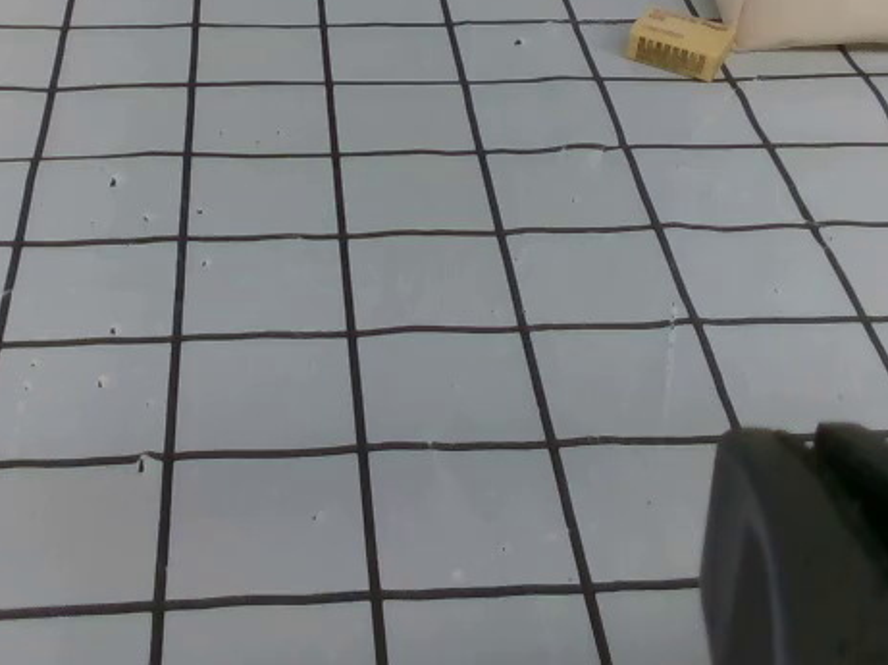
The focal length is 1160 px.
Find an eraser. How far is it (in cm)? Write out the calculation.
Location: (680, 47)
Edge pixels: (631, 34), (727, 55)
Span in the image = √((727 − 631)² + (55 − 34)²) = 98 px
Real span ≈ 3.6 cm
Depth = focal length × real span ÷ span in the image = 1160 × 3.6 ÷ 98 = 42.6 cm
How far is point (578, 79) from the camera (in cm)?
43.3
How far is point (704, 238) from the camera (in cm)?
36.9
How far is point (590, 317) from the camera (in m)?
0.342
